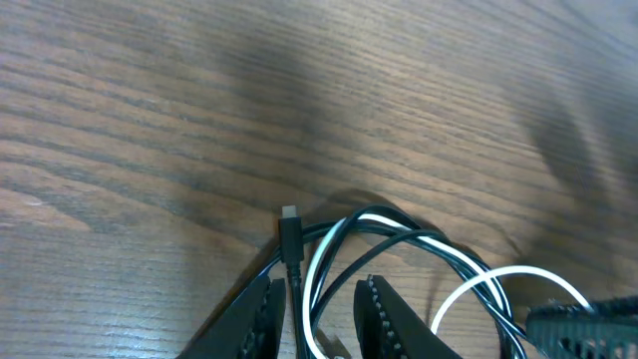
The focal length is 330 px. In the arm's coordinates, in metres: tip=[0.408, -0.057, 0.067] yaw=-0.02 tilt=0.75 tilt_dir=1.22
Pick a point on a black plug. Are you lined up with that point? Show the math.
Black plug: pixel (291, 234)
Where the gripper would land if lowered vertically: (275, 279)
Gap right in the picture ≈ 0.007 m
Gap up in the picture ≈ 0.022 m
Picture right, in the arm's axes = (cos(yaw), sin(yaw)) = (cos(-0.02), sin(-0.02)) = (1.000, -0.020)
Picture up, in the arm's axes = (-sin(yaw), cos(yaw)) = (0.020, 1.000)
Move = gap right × picture right + gap up × picture up = 0.007 × (1.000, -0.020) + 0.022 × (0.020, 1.000) = (0.007, 0.022) m
New position = tip + move = (0.408, -0.057) + (0.007, 0.022) = (0.415, -0.035) m
Length of the move = √(0.007² + 0.022²) = 0.023 m
Lined up (within 0.02 m)? 0.023 ≥ 0.02, so no
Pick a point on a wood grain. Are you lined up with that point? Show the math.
Wood grain: pixel (200, 113)
Where the gripper would land if lowered vertically: (275, 279)
Gap right in the picture ≈ -0.044 m
Gap up in the picture ≈ 0.085 m
Picture right, in the arm's axes = (cos(yaw), sin(yaw)) = (cos(-0.02), sin(-0.02)) = (1.000, -0.020)
Picture up, in the arm's axes = (-sin(yaw), cos(yaw)) = (0.020, 1.000)
Move = gap right × picture right + gap up × picture up = -0.044 × (1.000, -0.020) + 0.085 × (0.020, 1.000) = (-0.042, 0.086) m
New position = tip + move = (0.408, -0.057) + (-0.042, 0.086) = (0.366, 0.029) m
Length of the move = √((-0.042)² + 0.086²) = 0.096 m
Lined up (within 0.02 m)? 0.096 ≥ 0.02, so no
